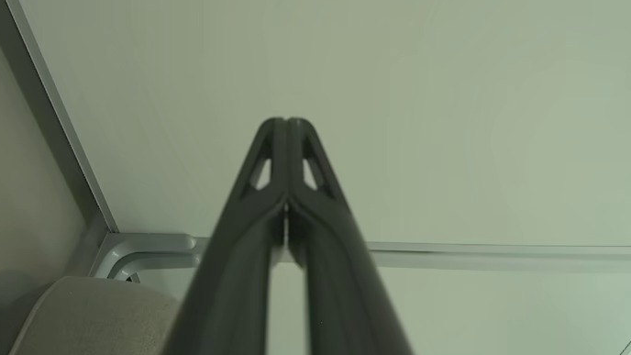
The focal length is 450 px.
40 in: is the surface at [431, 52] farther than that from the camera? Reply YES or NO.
NO
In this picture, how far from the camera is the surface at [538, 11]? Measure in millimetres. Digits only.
553
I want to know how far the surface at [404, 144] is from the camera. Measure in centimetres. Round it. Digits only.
72
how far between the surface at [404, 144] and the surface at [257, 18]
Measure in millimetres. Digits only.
306
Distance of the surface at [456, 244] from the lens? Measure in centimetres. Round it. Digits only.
88
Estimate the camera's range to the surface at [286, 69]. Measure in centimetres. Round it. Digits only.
63
